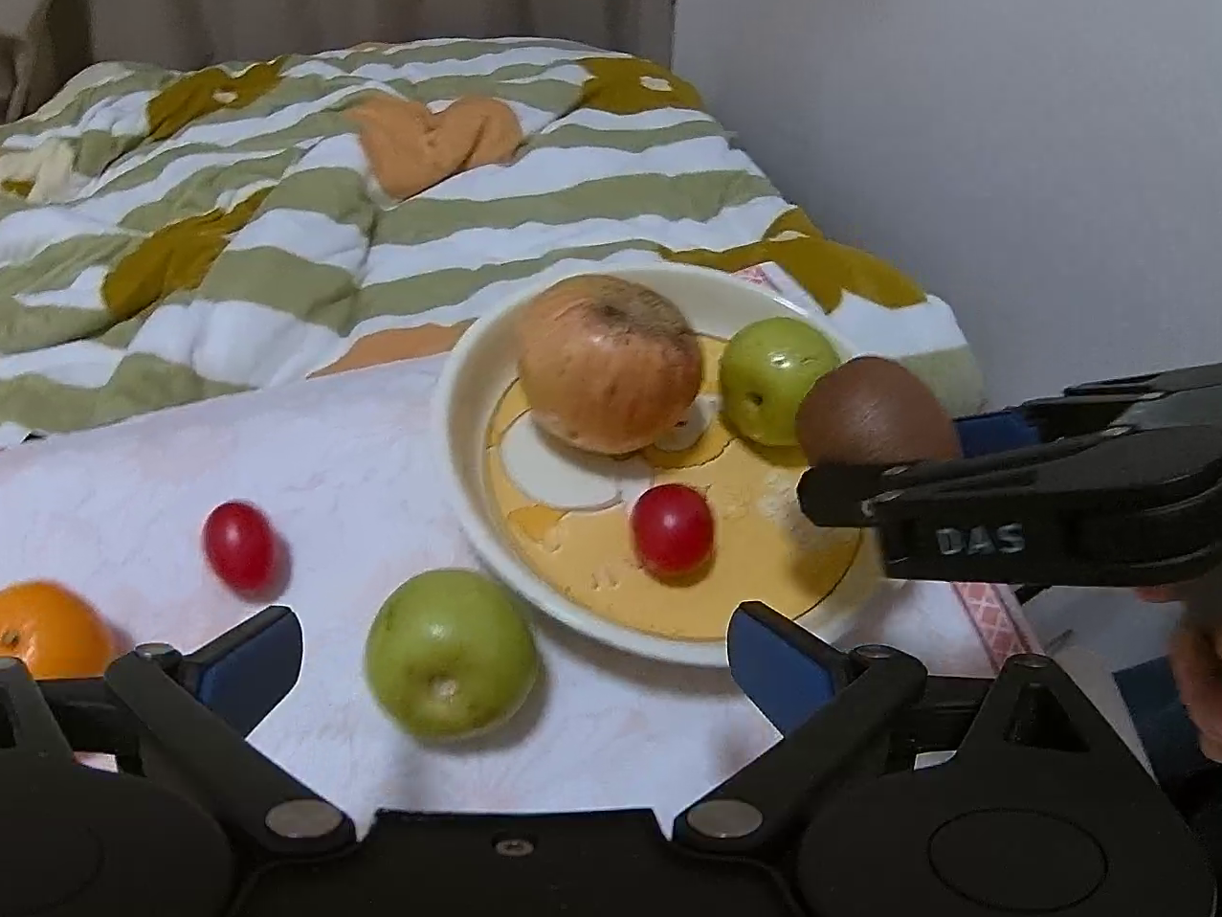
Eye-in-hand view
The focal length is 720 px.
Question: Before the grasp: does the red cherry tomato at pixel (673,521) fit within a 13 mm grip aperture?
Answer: Nope

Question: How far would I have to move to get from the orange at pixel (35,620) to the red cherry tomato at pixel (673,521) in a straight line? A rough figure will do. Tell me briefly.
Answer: Just about 223 mm.

